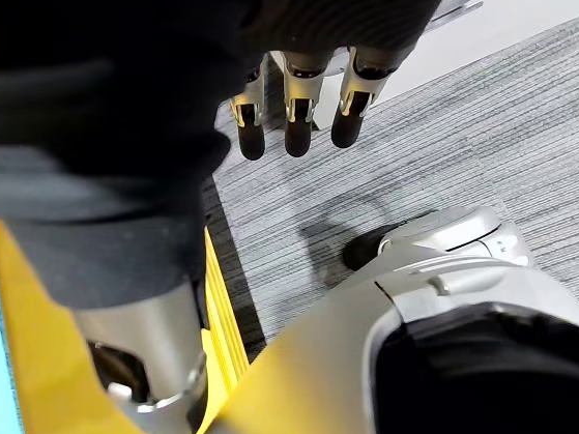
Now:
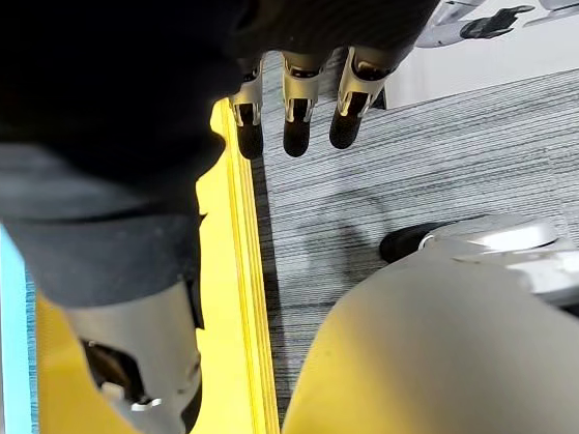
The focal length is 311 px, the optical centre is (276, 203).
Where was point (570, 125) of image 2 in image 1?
[483, 112]
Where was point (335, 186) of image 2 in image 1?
[291, 210]
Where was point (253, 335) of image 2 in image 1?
[234, 377]
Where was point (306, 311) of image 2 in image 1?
hidden
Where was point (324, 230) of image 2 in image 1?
[290, 254]
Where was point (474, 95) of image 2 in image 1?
[394, 102]
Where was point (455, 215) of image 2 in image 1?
[403, 215]
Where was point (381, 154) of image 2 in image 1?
[326, 171]
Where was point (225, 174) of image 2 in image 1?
hidden
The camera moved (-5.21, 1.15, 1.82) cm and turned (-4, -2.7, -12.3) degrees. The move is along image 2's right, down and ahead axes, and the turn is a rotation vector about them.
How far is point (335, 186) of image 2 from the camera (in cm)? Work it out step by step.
Same point in image 1: (291, 210)
Lens distortion: small
Without the rotation = (291, 210) rotated by (4, 2.7, 12.3) degrees = (306, 193)
Parallax in x = 306 - 335 = -29 px
Pixels from centre = 306 - 276 = 30 px
Depth = (focal length * move right - pixels from centre * move ahead) / parallax = (311 * (-5.21) - 30 * 1.82) / (-29) = (-1620.31 - 54.6) / (-29) = -1674.91 / (-29) = 57.8 cm
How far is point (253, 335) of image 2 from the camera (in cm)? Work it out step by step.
Same point in image 1: (234, 377)
Lens distortion: small
Without the rotation = (234, 377) rotated by (4, 2.7, 12.3) degrees = (218, 338)
Parallax in x = 218 - 253 = -35 px
Pixels from centre = 218 - 276 = -58 px
Depth = (focal length * move right - pixels from centre * move ahead) / parallax = (311 * (-5.21) - (-58) * 1.82) / (-35) = (-1620.31 - (-105.56)) / (-35) = -1514.75 / (-35) = 43.3 cm
